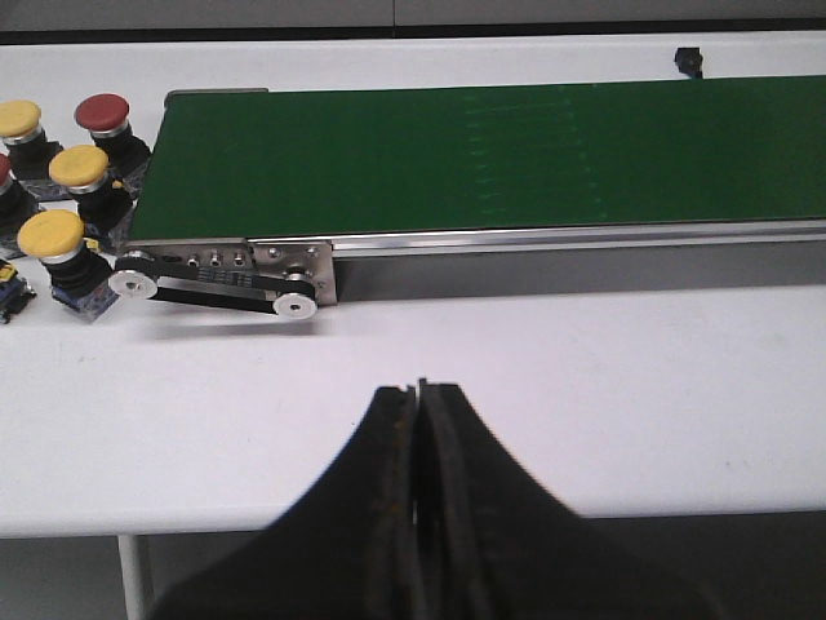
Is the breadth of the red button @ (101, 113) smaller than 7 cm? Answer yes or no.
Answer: yes
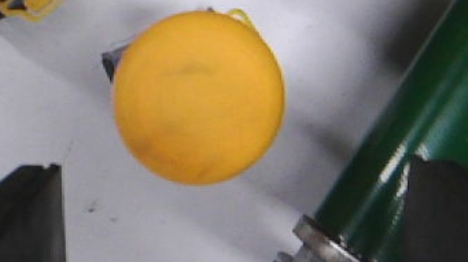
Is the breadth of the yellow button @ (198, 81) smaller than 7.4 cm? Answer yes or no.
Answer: yes
